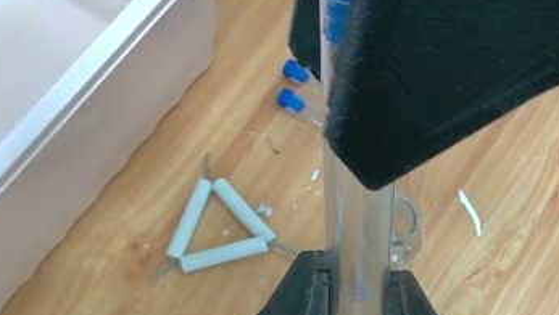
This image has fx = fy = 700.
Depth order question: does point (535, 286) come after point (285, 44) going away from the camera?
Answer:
No.
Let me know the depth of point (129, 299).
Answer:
17.4 inches or so.
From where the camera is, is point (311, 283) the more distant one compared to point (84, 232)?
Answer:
No.
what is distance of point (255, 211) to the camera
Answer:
Looks like 18.1 inches.
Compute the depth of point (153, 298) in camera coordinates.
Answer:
17.4 inches.
